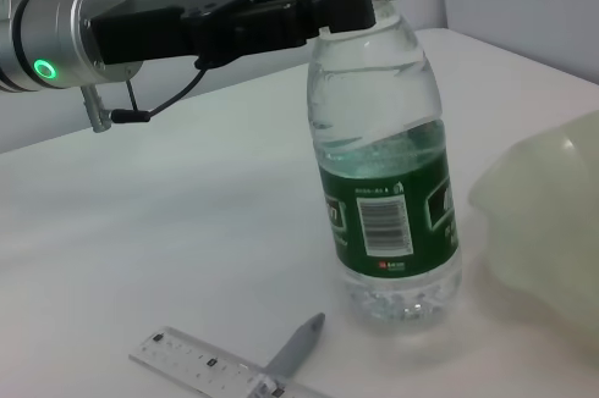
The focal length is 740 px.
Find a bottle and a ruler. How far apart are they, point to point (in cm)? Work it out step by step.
Bottle: at (374, 103), depth ≈ 34.0 cm
Ruler: at (201, 366), depth ≈ 40.0 cm
Gap in the image plane ≈ 16.3 cm
Depth gap = 40.0 - 34.0 = 6.0 cm
Distance = √(gap in the image plane² + depth gap²) = √(16.3² + 6.0²) = 17.4 cm
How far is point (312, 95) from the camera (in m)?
0.358
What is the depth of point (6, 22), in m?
0.398
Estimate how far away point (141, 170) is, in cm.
65.1
